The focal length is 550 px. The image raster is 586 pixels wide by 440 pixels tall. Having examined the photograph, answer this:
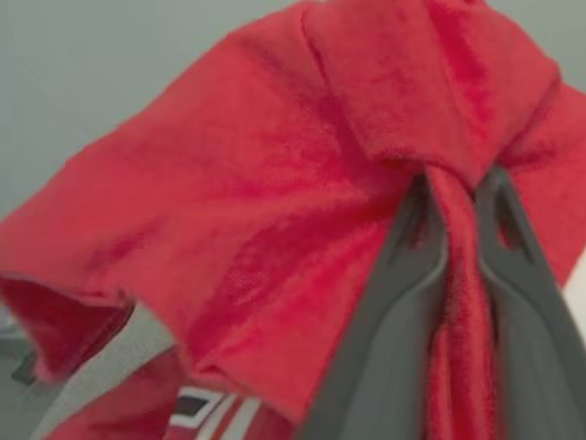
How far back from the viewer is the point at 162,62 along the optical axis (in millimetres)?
595

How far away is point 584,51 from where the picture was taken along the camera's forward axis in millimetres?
459

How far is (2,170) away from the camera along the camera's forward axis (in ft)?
2.474

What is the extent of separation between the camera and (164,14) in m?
0.559

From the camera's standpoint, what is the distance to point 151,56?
1.952 feet

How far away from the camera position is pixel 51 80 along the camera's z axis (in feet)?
2.120

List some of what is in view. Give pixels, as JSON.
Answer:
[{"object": "red-and-white garment", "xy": [251, 215]}]
